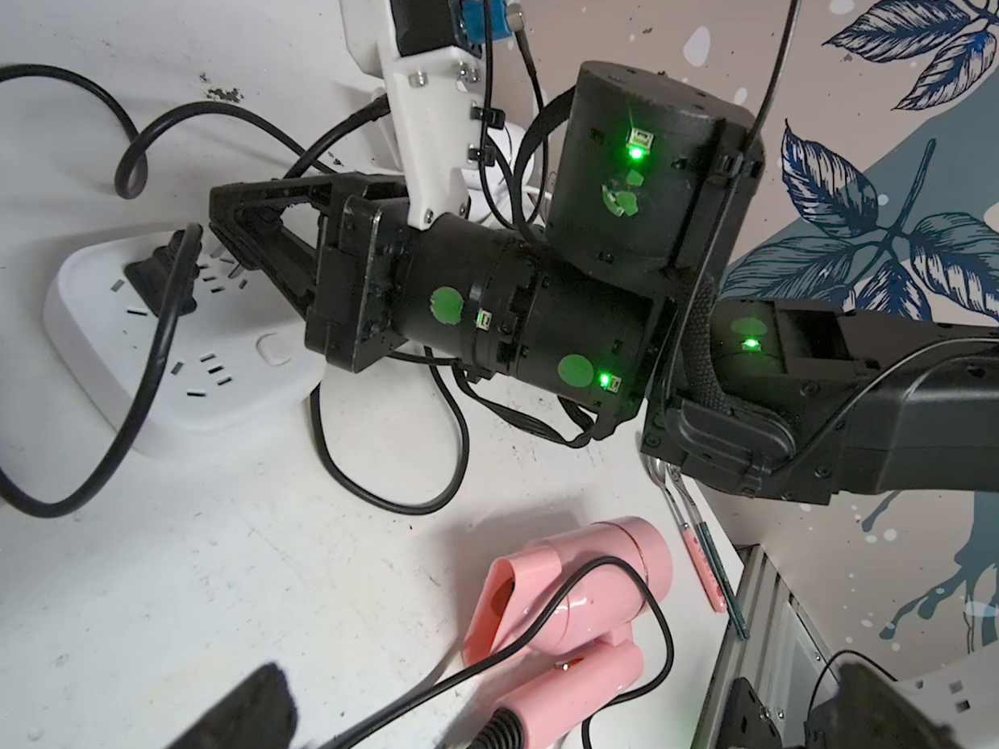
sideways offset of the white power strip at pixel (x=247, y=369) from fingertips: left: 15.2 cm
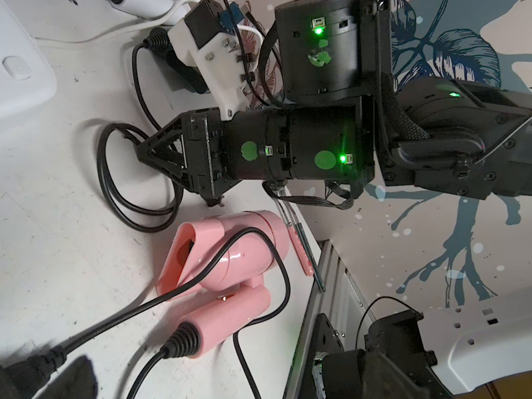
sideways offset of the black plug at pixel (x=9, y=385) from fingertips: left: 10.9 cm
